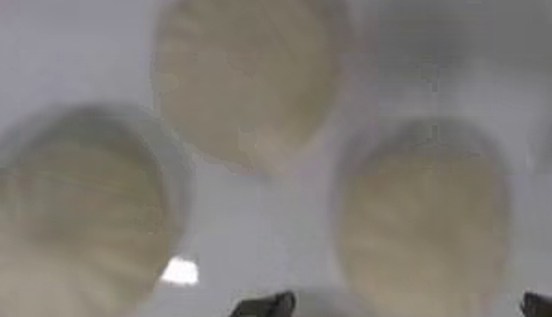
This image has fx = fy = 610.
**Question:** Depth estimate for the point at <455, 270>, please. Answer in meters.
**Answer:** Its depth is about 0.284 m.

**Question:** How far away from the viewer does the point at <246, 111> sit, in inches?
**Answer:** The camera is 11.3 in from the point at <246, 111>.

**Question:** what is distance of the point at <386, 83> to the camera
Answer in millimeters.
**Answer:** That's 282 mm.

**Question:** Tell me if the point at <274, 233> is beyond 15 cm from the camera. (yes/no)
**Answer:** Yes

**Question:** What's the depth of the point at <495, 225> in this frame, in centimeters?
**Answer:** It's roughly 28.2 cm from the lens.

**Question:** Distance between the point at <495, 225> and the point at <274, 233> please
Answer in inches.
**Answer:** 4.2 in

